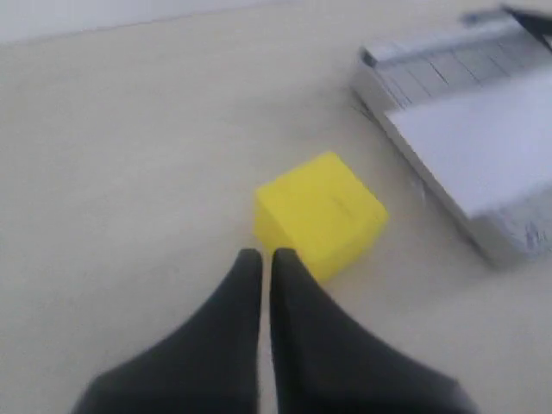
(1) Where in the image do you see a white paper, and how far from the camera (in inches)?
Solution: (483, 142), 12.8 inches
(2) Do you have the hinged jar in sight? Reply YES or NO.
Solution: NO
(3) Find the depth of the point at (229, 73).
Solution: Depth: 16.6 inches.
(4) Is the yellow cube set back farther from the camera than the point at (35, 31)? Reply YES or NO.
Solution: NO
